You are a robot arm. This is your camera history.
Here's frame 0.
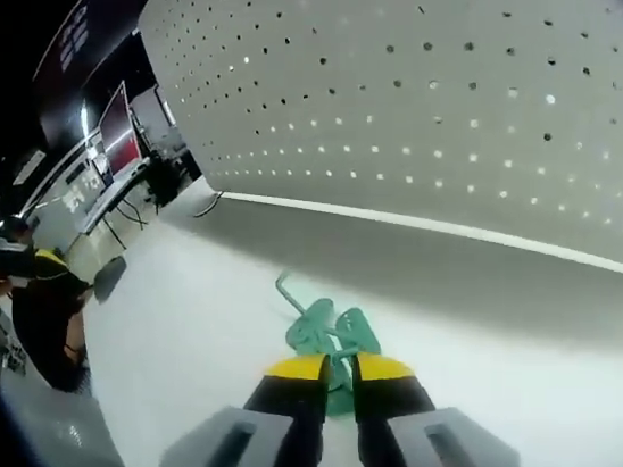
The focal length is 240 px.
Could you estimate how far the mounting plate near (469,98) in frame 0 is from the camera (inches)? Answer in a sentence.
The picture puts the mounting plate near (469,98) in frame 0 at a depth of 4.2 inches.

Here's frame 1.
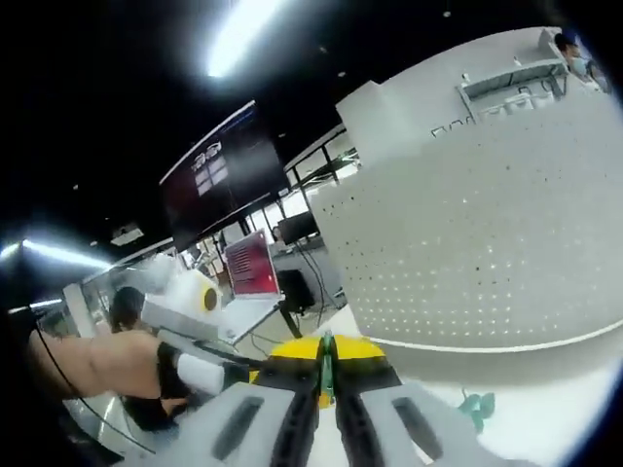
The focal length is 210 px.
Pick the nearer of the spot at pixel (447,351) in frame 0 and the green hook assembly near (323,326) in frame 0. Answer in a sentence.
Looking at the spot at pixel (447,351) in frame 0 and the green hook assembly near (323,326) in frame 0, what sits nearer the lens is the spot at pixel (447,351) in frame 0.

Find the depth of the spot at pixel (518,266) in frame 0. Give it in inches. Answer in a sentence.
Relative to the camera, the spot at pixel (518,266) in frame 0 sits at a depth of 5.4 inches.

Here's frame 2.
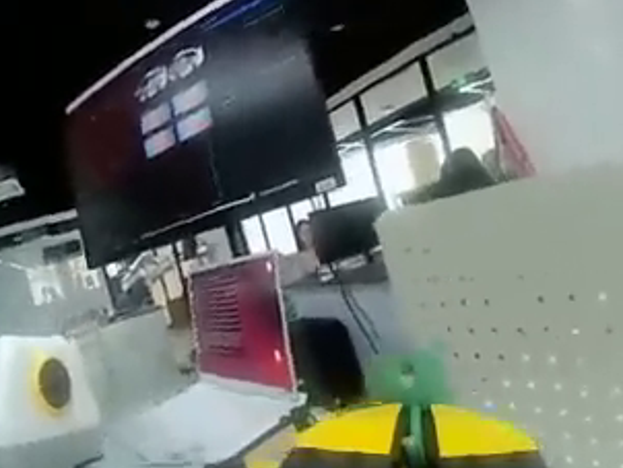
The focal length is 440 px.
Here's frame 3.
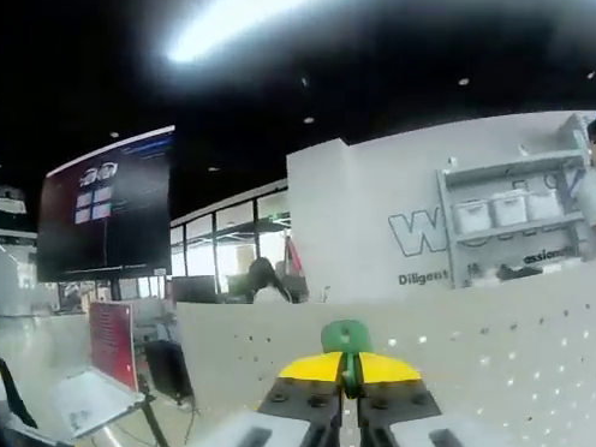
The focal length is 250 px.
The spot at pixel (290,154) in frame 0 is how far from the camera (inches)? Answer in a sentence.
The depth at the spot at pixel (290,154) in frame 0 is 9.2 inches.

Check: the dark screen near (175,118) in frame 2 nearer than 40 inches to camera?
yep

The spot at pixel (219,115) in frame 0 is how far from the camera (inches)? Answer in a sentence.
The depth at the spot at pixel (219,115) in frame 0 is 9.8 inches.

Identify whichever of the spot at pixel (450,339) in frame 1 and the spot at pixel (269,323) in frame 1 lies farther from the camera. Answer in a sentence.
Between the spot at pixel (269,323) in frame 1 and the spot at pixel (450,339) in frame 1, the one that lies farther from the camera is the spot at pixel (269,323) in frame 1.

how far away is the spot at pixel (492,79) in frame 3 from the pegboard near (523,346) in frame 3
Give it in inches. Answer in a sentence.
The direct distance between the pegboard near (523,346) in frame 3 and the spot at pixel (492,79) in frame 3 works out to 108.2 inches.

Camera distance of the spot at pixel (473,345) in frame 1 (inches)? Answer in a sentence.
Relative to the camera, the spot at pixel (473,345) in frame 1 sits at a depth of 10.6 inches.

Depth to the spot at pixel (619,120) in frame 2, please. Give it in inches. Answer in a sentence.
Judging by eye, the spot at pixel (619,120) in frame 2 is 80.4 inches from the camera.

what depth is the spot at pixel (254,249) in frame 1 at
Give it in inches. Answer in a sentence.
Seen from the camera, the spot at pixel (254,249) in frame 1 lies at a depth of 28.8 inches.

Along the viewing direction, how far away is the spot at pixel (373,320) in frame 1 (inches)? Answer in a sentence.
The spot at pixel (373,320) in frame 1 lies at roughly 17.0 inches from the camera.

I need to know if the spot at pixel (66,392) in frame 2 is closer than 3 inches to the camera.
nope

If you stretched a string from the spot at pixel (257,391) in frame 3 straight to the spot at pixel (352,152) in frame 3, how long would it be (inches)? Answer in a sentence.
From the spot at pixel (257,391) in frame 3 to the spot at pixel (352,152) in frame 3 it is 117.0 inches.

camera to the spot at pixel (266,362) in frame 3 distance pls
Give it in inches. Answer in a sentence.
The spot at pixel (266,362) in frame 3 is at a depth of 9.7 inches.

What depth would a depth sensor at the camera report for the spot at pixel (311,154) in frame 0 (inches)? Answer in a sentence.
Looking through the camera, the spot at pixel (311,154) in frame 0 is about 8.6 inches away.

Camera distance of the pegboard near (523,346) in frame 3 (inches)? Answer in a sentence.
The pegboard near (523,346) in frame 3 appears at a camera distance of 4.8 inches.

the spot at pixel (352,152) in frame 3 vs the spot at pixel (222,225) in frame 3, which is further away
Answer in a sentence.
Of the spot at pixel (352,152) in frame 3 and the spot at pixel (222,225) in frame 3, the one sitting further away is the spot at pixel (222,225) in frame 3.

